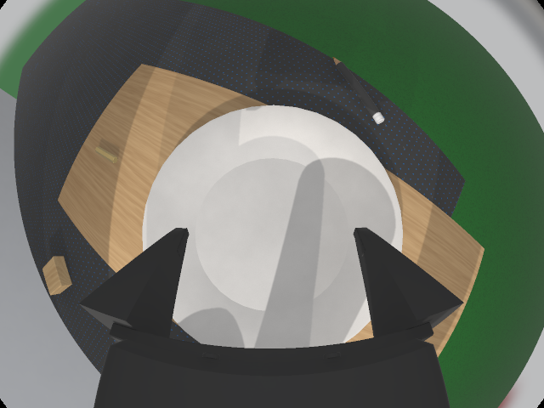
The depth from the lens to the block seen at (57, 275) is 15.6 cm.
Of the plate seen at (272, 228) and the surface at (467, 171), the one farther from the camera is the surface at (467, 171).
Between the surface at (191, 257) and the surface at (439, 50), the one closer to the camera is the surface at (191, 257).
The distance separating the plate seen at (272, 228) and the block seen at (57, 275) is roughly 29.3 cm.
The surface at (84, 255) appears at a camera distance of 18.3 cm.
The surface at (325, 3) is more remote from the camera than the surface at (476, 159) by 27.1 cm.
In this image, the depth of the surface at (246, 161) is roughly 19.2 cm.
